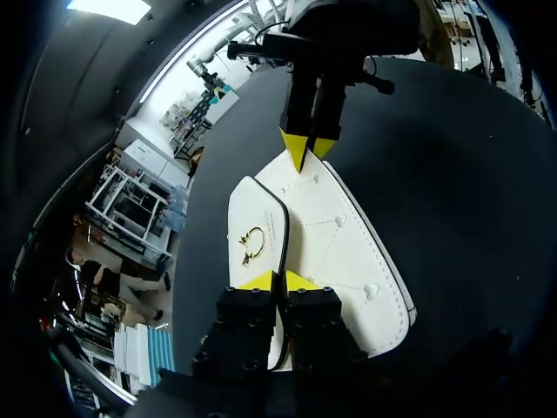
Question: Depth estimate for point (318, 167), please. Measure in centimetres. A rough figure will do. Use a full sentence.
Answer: Relative to the camera, point (318, 167) sits at a depth of 14 cm.

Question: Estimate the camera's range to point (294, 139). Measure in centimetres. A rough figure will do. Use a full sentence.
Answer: The depth of point (294, 139) is 15 cm.

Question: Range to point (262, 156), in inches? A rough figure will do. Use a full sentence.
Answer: The z-distance from the camera to point (262, 156) is 14 in.

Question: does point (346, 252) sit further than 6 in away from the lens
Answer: no

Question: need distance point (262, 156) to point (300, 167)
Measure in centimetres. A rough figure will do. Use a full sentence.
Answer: Going straight from point (262, 156) to point (300, 167) covers 21 cm.

